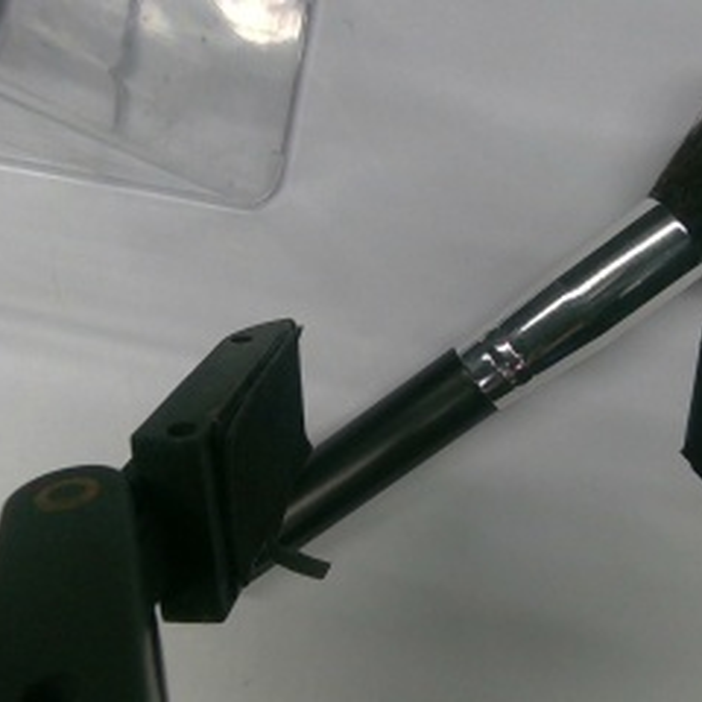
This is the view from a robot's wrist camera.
Longest side of the silver ferrule — how long?
A) 2.6 centimeters
B) 1.3 centimeters
C) 5.1 centimeters
C
will need to grip the silver ferrule, how wide is it
Give it in cm.
1.8 centimeters
Tell me the distance between the camera and the silver ferrule.
A) 27.5 centimeters
B) 12.7 centimeters
B
